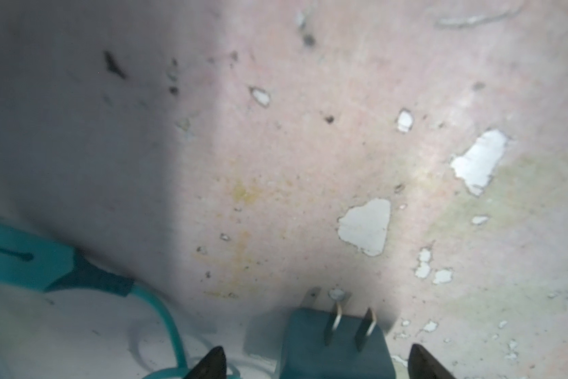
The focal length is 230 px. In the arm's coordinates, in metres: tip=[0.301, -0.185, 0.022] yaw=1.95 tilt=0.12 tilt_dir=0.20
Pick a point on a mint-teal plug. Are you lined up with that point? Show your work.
Mint-teal plug: pixel (333, 365)
Going straight down, the gripper lands at: (317, 330)
Offset right in the image ≈ 0.006 m
Offset up in the image ≈ 0.015 m (measured parallel to the ground, though from here the point appears below the landing spot)
Image right, in the arm's axes = (cos(yaw), sin(yaw)) = (cos(1.95), sin(1.95)) = (-0.370, 0.929)
Image up, in the arm's axes = (-sin(yaw), cos(yaw)) = (-0.929, -0.370)
Move = offset right × image right + offset up × image up = 0.006 × (-0.370, 0.929) + 0.015 × (-0.929, -0.370) = (-0.016, 0.000) m
Goal = tip + move = (0.301, -0.185) + (-0.016, 0.000) = (0.285, -0.185) m
Length of the move = √((-0.016)² + 0.000²) = 0.016 m
Lined up (within 0.02 m)? 0.016 < 0.02, so yes
